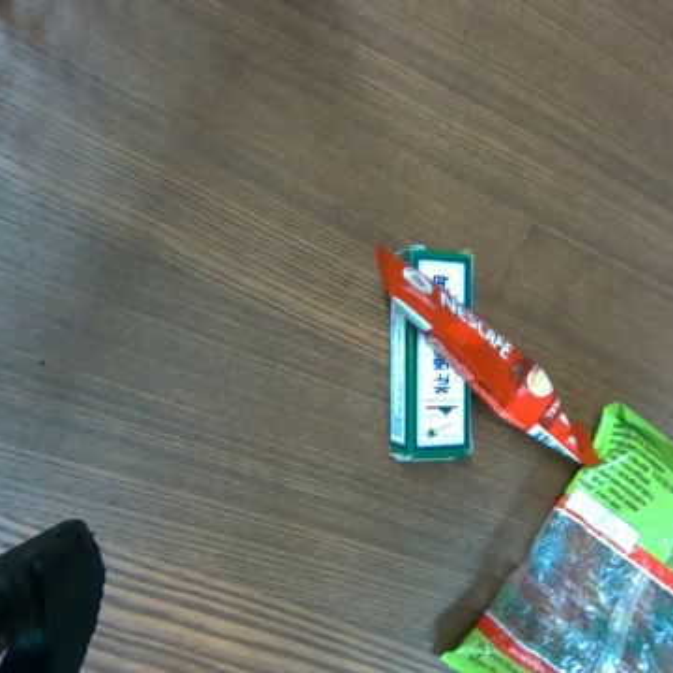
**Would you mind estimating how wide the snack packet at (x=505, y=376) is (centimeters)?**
2.7

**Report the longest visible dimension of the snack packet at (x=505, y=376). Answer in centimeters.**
15.2

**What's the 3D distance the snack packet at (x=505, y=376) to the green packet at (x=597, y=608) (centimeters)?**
13.4

